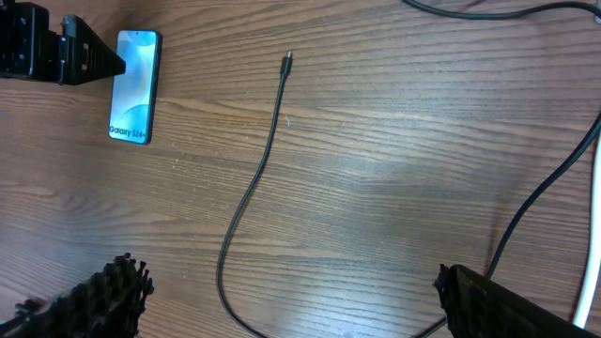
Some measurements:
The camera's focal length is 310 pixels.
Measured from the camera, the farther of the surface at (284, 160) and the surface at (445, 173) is the surface at (284, 160).
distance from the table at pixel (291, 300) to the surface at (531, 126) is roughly 12.4 inches
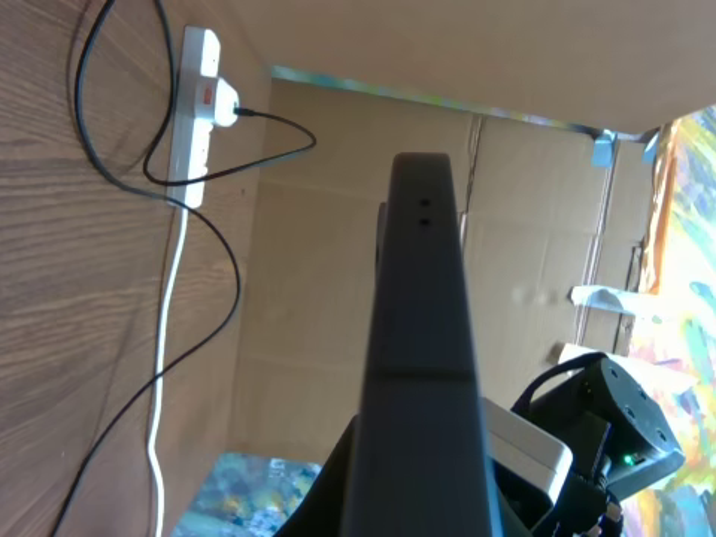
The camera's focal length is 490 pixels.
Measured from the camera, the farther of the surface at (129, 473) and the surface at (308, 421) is the surface at (308, 421).
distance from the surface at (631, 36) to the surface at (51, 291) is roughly 26.3 inches
